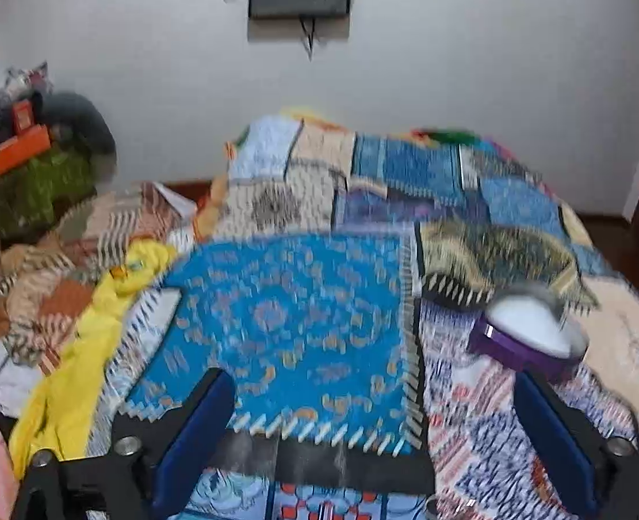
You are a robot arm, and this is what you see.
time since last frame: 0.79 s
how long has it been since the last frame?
0.79 seconds
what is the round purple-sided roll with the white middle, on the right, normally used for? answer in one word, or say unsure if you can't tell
unsure
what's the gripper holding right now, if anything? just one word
nothing
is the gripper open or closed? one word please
open
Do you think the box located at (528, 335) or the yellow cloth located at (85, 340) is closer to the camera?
The box.
